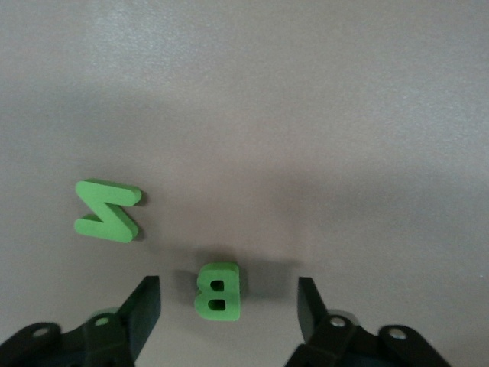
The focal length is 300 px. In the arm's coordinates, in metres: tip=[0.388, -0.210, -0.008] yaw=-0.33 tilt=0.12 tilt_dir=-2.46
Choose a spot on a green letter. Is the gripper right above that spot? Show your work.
Green letter: at (109, 223)
Where the gripper would land: (228, 298)
Gap right in the image ≈ -0.058 m
Gap up in the image ≈ 0.047 m
Image right, in the arm's axes = (cos(yaw), sin(yaw)) = (cos(-0.33), sin(-0.33)) = (0.946, -0.324)
Image up, in the arm's axes = (-sin(yaw), cos(yaw)) = (0.324, 0.946)
Move = gap right × image right + gap up × image up = -0.058 × (0.946, -0.324) + 0.047 × (0.324, 0.946) = (-0.040, 0.063) m
Target = tip + move = (0.388, -0.210) + (-0.040, 0.063) = (0.348, -0.147) m
Length of the move = √((-0.040)² + 0.063²) = 0.075 m
Lined up (within 0.02 m)? 0.075 ≥ 0.02, so no
